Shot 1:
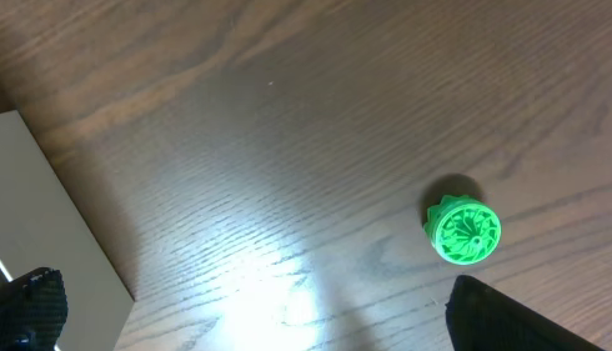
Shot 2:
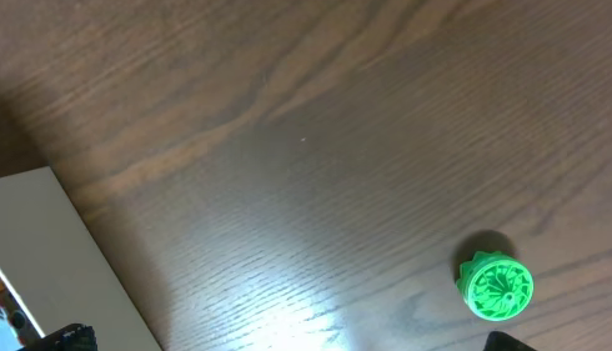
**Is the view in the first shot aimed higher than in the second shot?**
no

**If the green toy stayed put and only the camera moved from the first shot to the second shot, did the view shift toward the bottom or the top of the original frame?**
the top

